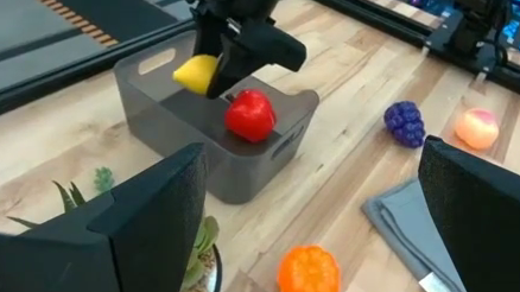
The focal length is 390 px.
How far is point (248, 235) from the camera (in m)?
0.367
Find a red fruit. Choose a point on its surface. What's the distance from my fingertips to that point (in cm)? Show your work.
Where the fingertips would meet: at (311, 157), depth ≈ 11.0 cm
Red fruit: at (249, 116), depth ≈ 43.0 cm
Ahead = object depth − fingertip depth = 43.0 − 11.0 = 32.0 cm
Right of the fingertips ≈ -3.9 cm
Down from the fingertips ≈ 1.0 cm
Straight-line distance = √(ahead² + right² + down²) = √(32.0² + (-3.9)² + 1.0²) = 32.3 cm
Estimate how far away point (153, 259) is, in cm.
7.3
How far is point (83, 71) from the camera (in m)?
0.499
